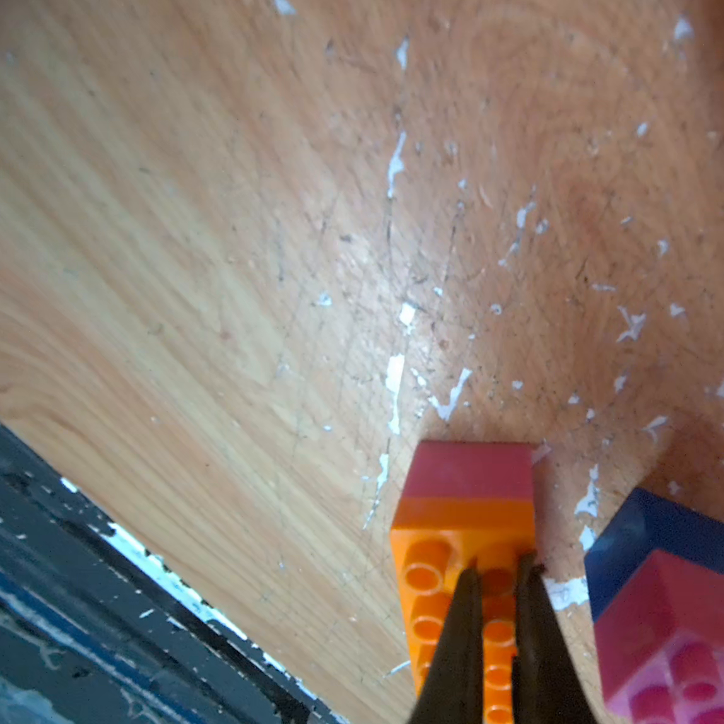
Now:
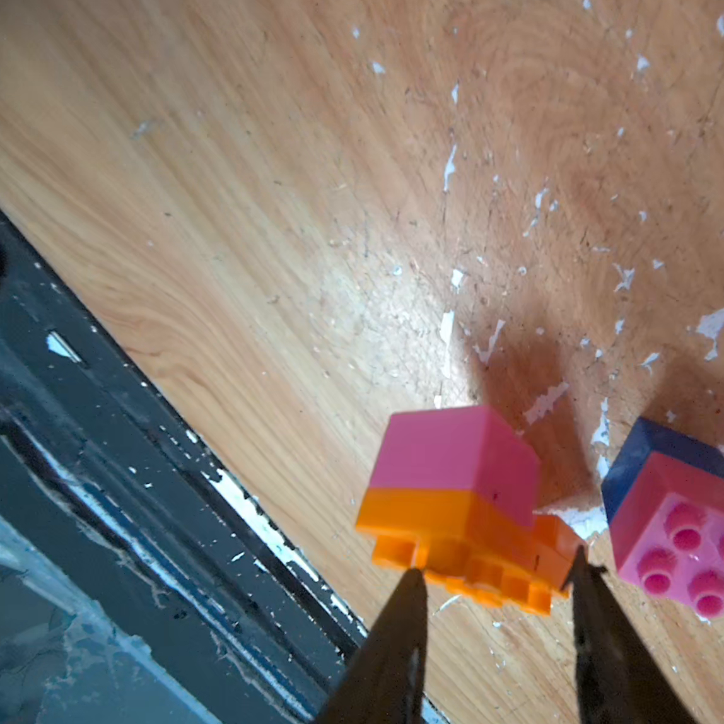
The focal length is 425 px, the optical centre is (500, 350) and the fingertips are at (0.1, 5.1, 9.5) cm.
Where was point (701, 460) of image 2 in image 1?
[711, 555]
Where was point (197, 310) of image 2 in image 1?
[49, 337]
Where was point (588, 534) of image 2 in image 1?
[565, 605]
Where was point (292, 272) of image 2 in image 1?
[178, 294]
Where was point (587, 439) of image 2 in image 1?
[570, 508]
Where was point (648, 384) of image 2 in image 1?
[649, 451]
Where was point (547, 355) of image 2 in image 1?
[524, 413]
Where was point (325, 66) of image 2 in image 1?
out of view
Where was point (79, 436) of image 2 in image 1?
out of view
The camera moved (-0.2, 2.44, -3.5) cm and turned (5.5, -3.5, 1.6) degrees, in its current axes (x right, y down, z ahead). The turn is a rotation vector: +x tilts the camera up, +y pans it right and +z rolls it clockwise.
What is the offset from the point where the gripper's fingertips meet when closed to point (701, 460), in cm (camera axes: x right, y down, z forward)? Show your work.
Match in image 1: (711, 555)
Lens distortion: small
Without the rotation = (711, 555) rotated by (-5.5, 3.5, -1.6) degrees = (764, 609)
Parallax in y = 609 − 460 = 149 px
Pixels from centre = 609 − 350 = 259 px
Depth = (focal length × move down − pixels from centre × move ahead) / parallax = (425 × 2.44 − 259 × (-3.5)) / 149 = (1037 − (-906.5)) / 149 = 1943.5 / 149 = 13.0 cm
Right of the camera ≈ 6.2 cm
Down from the camera ≈ 3.2 cm
From the fingertips = (right, down, depth) − fingertips = (6.2, 3.2, 13.0) − (0.1, 5.1, 9.5) = (6.1, -1.9, 3.5) cm
Between the fingers? no
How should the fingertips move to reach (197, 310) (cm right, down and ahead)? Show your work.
Match in image 1: (49, 337)
Lens distortion: small
Without the rotation = (49, 337) rotated by (-5.5, 3.5, -1.6) degrees = (100, 389)
Parallax in x = 100 − 197 = -97 px
Pixels from centre = 100 − 500 = -400 px
Depth = (focal length × move right − pixels from centre × move ahead) / parallax = (425 × (-0.2) − (-400) × (-3.5)) / (-97) = (-85 − 1400) / (-97) = -1485 / (-97) = 15.3 cm
Right of the camera = (x − centre x) × depth / focal length = (197 − 500) × 15.3 / 425 = -10.9 cm
Down from the camera = (y − centre y) × depth / focal length = (310 − 350) × 15.3 / 425 = -1.4 cm
From the fingertips = (right, down, depth) − fingertips = (-10.9, -1.4, 15.3) − (0.1, 5.1, 9.5) = (-11.0, -6.5, 5.8) cm
Between the fingers? no
